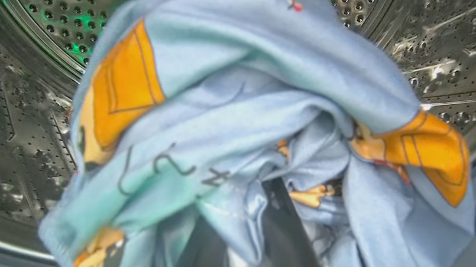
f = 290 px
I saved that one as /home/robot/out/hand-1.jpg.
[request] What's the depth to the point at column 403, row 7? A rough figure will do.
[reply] I'd estimate 33 centimeters.
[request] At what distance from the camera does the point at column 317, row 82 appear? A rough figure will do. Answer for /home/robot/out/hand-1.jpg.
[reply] About 7 centimeters from the camera.
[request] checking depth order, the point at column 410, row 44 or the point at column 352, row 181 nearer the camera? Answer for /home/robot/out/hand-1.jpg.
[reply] The nearer one is the point at column 352, row 181.
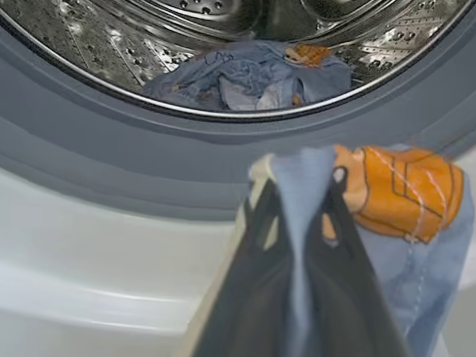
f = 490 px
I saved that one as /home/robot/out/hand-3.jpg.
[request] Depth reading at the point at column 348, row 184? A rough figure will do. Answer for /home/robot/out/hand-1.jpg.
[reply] The point at column 348, row 184 sits about 8 centimeters away.
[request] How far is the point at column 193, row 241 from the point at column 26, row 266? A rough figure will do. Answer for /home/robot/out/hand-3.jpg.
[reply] About 9 centimeters, straight-line.
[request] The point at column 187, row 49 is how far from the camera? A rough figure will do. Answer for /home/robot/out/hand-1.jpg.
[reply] It's 7 centimeters away.
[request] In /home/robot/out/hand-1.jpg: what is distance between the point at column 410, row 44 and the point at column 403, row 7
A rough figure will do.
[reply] Straight line: 5 centimeters.
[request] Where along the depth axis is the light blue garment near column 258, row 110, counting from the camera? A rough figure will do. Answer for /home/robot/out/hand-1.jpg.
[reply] 7 centimeters.
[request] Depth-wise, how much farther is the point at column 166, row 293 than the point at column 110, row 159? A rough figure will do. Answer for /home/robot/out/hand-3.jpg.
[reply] My estimate is 6 centimeters.
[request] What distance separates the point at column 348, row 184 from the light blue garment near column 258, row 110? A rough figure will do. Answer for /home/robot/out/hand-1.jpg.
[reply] I get 4 centimeters.
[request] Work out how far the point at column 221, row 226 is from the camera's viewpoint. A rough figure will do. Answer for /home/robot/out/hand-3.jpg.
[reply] Depth: 27 centimeters.
